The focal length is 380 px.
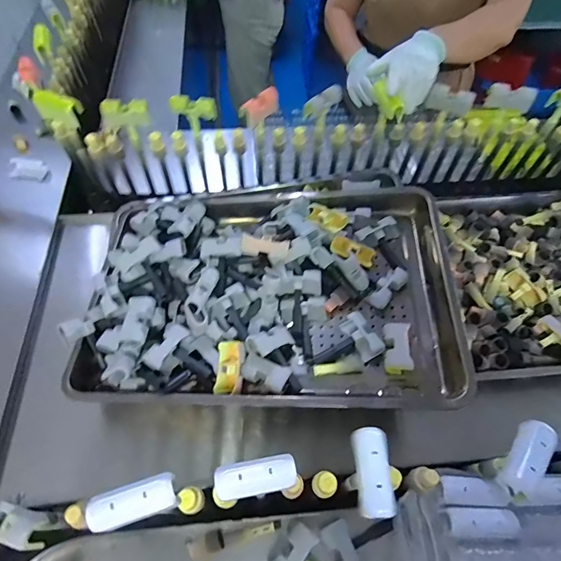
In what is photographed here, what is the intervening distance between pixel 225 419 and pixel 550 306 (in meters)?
0.619

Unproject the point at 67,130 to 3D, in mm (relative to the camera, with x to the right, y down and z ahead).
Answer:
(-375, -264, 676)

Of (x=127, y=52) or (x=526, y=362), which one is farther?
(x=127, y=52)

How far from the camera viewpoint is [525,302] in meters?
0.710

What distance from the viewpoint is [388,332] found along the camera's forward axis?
581 millimetres

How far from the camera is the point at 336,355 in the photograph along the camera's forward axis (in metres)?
0.600

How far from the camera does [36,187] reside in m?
0.898

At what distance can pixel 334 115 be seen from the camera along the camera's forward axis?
3.117 ft

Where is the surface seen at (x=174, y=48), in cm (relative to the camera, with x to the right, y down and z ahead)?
(-40.3, -88.6, 146.5)

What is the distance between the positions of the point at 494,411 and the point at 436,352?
0.357m

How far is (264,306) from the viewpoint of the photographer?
614 millimetres

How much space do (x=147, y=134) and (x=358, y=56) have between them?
58.7 cm

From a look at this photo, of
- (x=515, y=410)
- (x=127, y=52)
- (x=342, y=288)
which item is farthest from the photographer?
(x=127, y=52)

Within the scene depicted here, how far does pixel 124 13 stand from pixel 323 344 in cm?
136.0

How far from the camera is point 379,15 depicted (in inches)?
37.18

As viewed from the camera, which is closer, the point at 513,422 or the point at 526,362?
the point at 526,362

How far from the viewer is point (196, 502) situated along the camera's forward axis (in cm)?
41.5

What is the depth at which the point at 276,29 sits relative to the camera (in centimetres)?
143.9

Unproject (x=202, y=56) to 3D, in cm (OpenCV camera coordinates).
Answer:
(-39.9, -114.9, 196.3)

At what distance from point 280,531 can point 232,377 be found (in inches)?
8.91

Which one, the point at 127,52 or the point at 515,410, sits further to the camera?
the point at 127,52

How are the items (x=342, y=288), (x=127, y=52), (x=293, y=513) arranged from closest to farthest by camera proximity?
(x=293, y=513)
(x=342, y=288)
(x=127, y=52)

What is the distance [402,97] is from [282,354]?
48.5 centimetres
